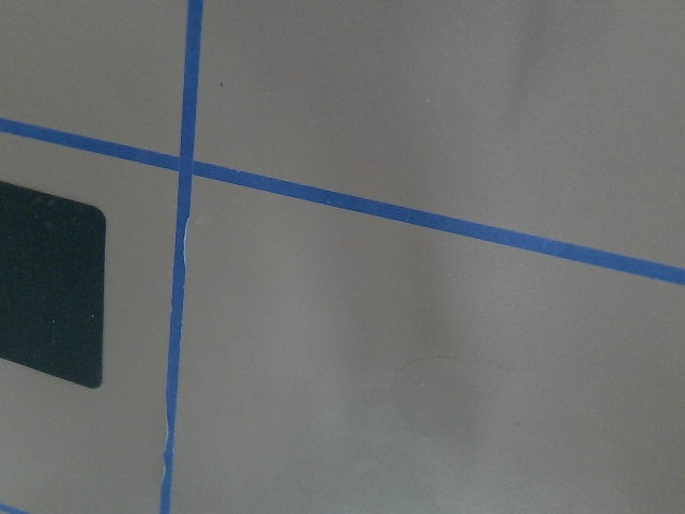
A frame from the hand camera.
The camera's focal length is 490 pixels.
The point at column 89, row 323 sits 16 inches from the camera.
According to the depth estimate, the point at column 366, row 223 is 13 inches from the camera.
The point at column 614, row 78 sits 11 inches from the camera.
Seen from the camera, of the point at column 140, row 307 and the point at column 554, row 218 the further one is the point at column 140, row 307.
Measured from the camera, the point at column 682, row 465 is 13 inches away.
